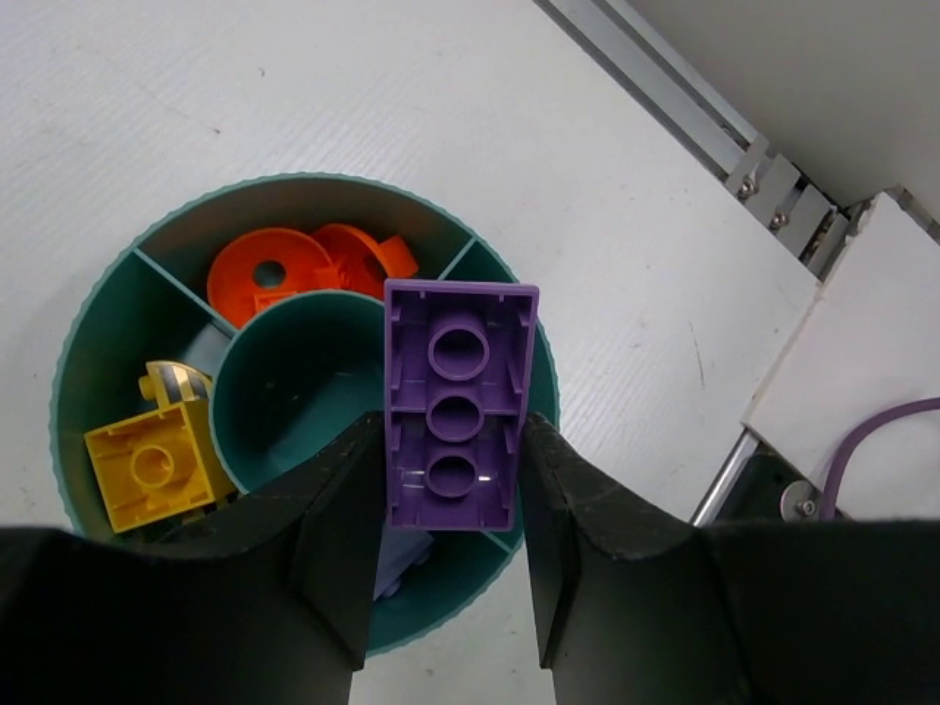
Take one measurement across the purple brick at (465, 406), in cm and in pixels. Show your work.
Real size ≈ 3.2 cm
Edges: (385, 403), (524, 409)
Apparent size = √((524 - 385)² + (409 - 403)²) = 139 px
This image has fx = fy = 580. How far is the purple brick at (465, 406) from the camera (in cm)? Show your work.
Distance from the camera = focal length × real size / apparent size = 580 × 3.2 / 139 = 13.4 cm
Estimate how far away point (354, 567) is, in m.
0.103
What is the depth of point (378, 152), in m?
0.284
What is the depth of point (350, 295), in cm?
15.6
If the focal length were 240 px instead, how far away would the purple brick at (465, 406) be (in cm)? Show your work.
Distance from the camera = focal length × real size / apparent size = 240 × 3.2 / 139 = 5.5 cm
